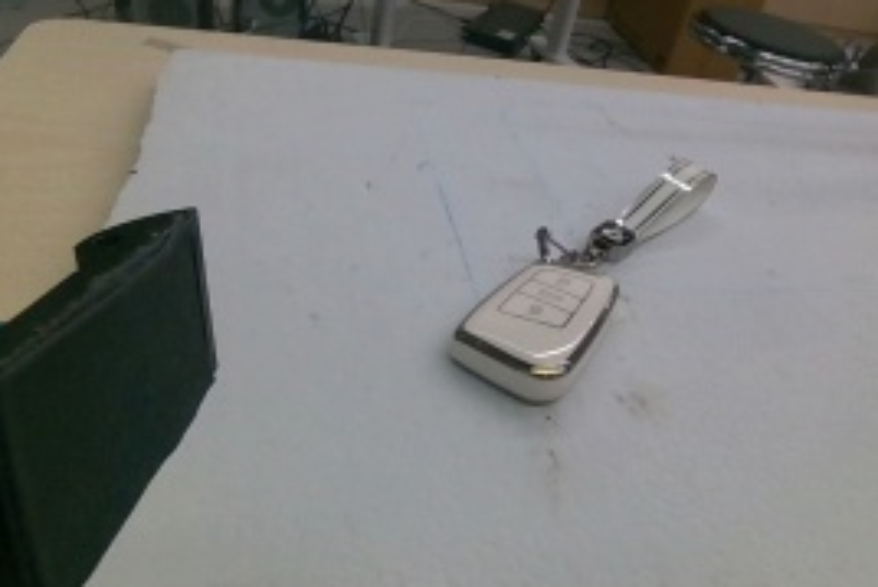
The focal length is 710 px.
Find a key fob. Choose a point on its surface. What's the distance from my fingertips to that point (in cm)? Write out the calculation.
Where the fingertips would meet: at (539, 246), depth ≈ 11.4 cm
Key fob: at (529, 336), depth ≈ 23.2 cm
Forward = object depth - fingertip depth = 23.2 - 11.4 = 11.8 cm
Right of the fingertips ≈ 0.7 cm
Down from the fingertips ≈ 3.7 cm
Total distance = √(forward² + right² + down²) = √(11.8² + 0.7² + 3.7²) = 12.4 cm
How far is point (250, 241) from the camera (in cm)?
27.2
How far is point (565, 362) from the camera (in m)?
0.226
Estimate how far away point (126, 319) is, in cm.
7.0
